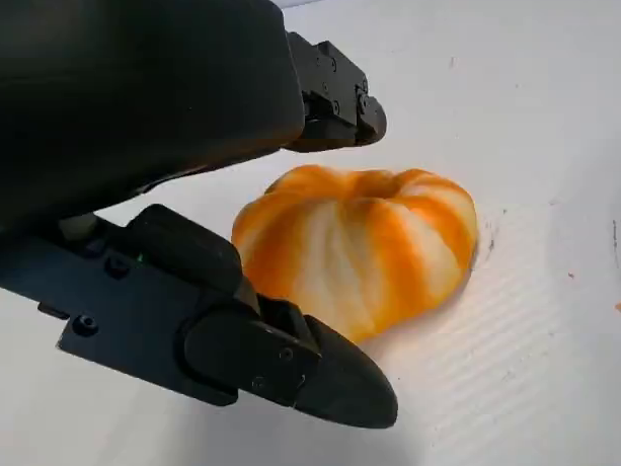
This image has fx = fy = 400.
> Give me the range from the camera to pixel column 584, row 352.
14.2cm
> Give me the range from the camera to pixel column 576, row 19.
28.7cm
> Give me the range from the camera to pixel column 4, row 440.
19.8cm
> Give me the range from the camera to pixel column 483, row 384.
14.5cm
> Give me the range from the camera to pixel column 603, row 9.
28.5cm
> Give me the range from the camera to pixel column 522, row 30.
29.8cm
